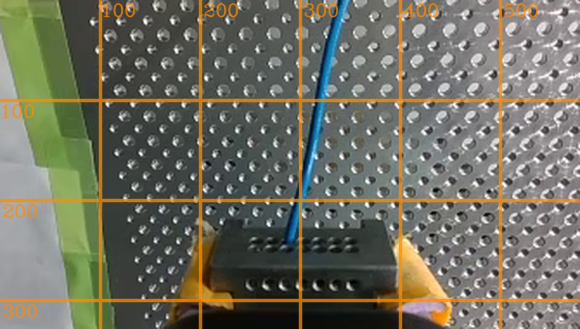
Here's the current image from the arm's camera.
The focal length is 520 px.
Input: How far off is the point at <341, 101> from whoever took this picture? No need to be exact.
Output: 15 in or so.
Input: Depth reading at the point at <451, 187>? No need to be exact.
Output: That's 16 in.
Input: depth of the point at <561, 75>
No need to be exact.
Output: 14 in.
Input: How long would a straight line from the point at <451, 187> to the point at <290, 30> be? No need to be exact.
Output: Around 7 in.
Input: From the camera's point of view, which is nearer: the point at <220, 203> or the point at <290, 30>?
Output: The point at <290, 30> is closest.
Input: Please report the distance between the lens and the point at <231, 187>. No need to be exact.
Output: The depth is 17 in.
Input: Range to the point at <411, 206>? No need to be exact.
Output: 16 in, roughly.
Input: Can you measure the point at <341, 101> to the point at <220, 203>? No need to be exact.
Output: About 5 in.
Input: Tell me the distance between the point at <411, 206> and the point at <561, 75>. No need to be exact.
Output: Estimated: 5 in.
